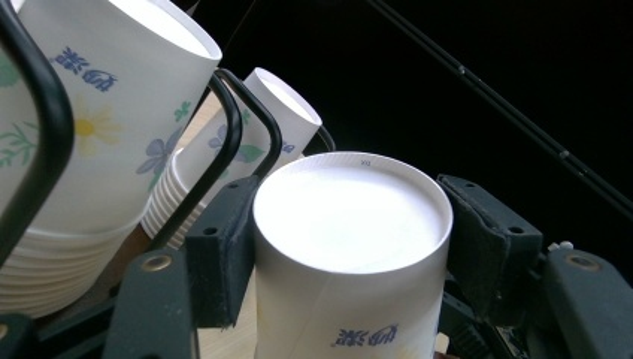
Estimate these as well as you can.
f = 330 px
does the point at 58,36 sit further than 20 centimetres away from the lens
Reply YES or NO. NO
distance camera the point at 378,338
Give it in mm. About 77 millimetres.
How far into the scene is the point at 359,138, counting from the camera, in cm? 120.9 centimetres.
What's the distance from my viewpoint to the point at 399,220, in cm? 8.6 centimetres.
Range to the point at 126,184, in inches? Roughly 4.7 inches.
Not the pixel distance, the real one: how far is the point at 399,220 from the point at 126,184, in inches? Straight line: 3.9 inches.
